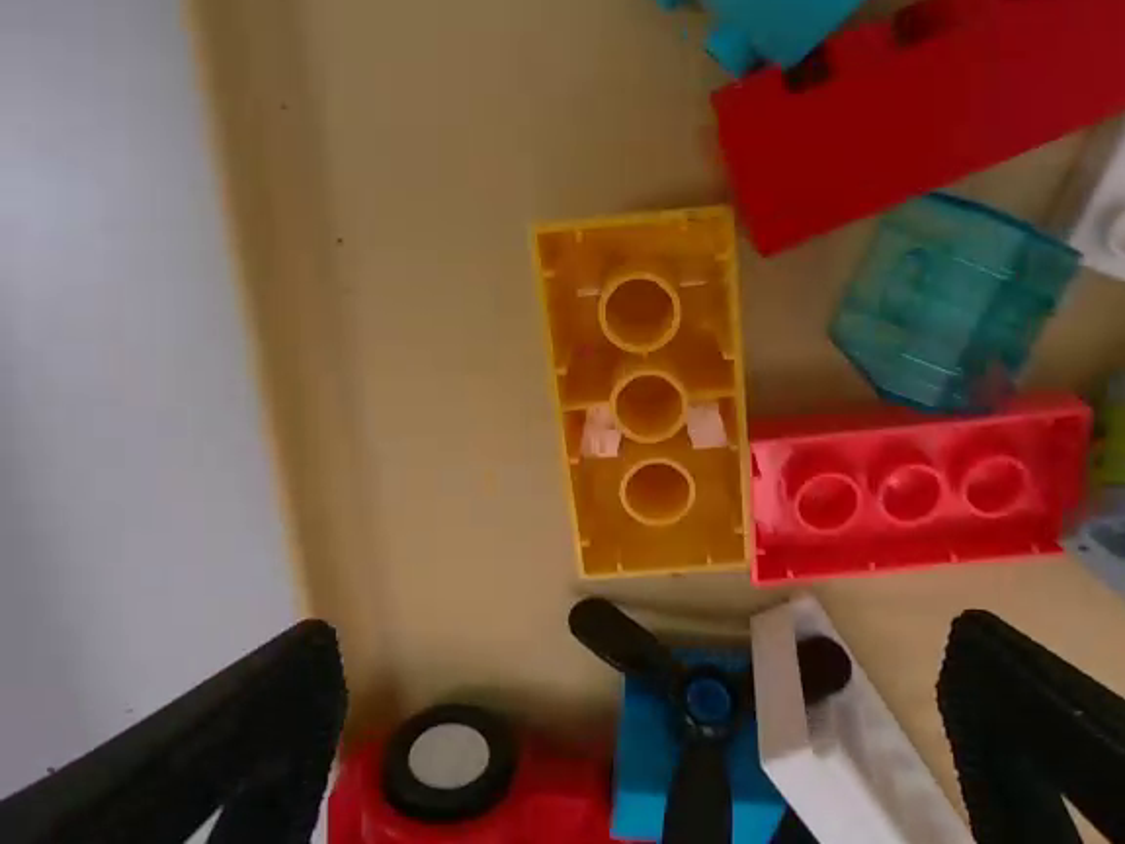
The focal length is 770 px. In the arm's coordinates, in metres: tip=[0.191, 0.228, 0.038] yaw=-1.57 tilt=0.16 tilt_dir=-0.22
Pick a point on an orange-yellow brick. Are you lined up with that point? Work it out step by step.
Orange-yellow brick: at (713, 378)
Going straight down, the gripper lands at: (635, 487)
Gap right in the image ≈ 0.014 m
Gap up in the image ≈ 0.021 m
Image right, in the arm's axes = (cos(yaw), sin(yaw)) = (cos(-1.57), sin(-1.57)) = (0.001, -1.000)
Image up, in the arm's axes = (-sin(yaw), cos(yaw)) = (1.000, 0.001)
Move = gap right * image right + gap up * image up = 0.014 * (0.001, -1.000) + 0.021 * (1.000, 0.001) = (0.021, -0.014) m
Goal = tip + move = (0.191, 0.228) + (0.021, -0.014) = (0.212, 0.214) m
Distance to move = sqrt(0.021^2 + (-0.014)^2) = 0.025 m
Lined up (within 0.02 m)? 0.025 >= 0.02, so no
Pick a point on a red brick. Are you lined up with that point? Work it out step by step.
Red brick: at (918, 495)
Going straight down, the gripper lands at: (635, 487)
Gap right in the image ≈ 0.057 m
Gap up in the image ≈ -0.006 m
Image right, in the arm's axes = (cos(yaw), sin(yaw)) = (cos(-1.57), sin(-1.57)) = (0.001, -1.000)
Image up, in the arm's axes = (-sin(yaw), cos(yaw)) = (1.000, 0.001)
Move = gap right * image right + gap up * image up = 0.057 * (0.001, -1.000) + (-0.006) * (1.000, 0.001) = (-0.006, -0.057) m
Goal = tip + move = (0.191, 0.228) + (-0.006, -0.057) = (0.185, 0.171) m
Distance to move = sqrt((-0.006)^2 + (-0.057)^2) = 0.057 m
Lined up (within 0.02 m)? 0.057 >= 0.02, so no
